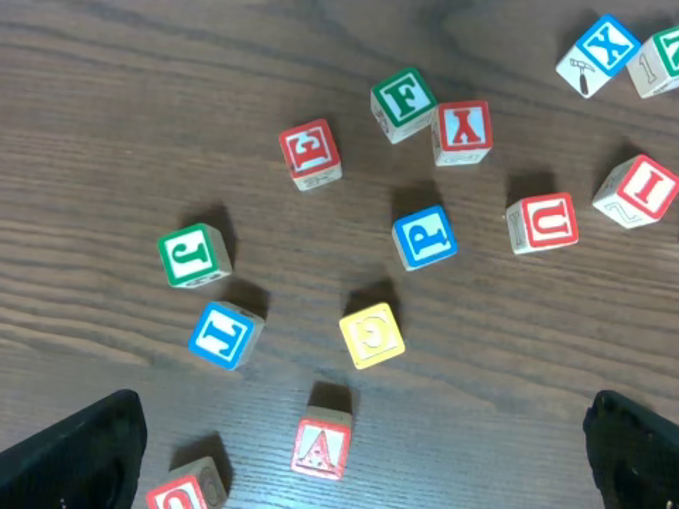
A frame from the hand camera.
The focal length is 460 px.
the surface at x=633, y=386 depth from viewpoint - 11.0 inches.
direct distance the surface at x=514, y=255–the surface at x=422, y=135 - 3.9 inches.
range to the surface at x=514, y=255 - 11.4 inches.
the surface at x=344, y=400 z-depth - 11.3 inches.
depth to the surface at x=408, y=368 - 11.3 inches.
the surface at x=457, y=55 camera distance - 12.0 inches.
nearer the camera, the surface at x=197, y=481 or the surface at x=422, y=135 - The surface at x=197, y=481.
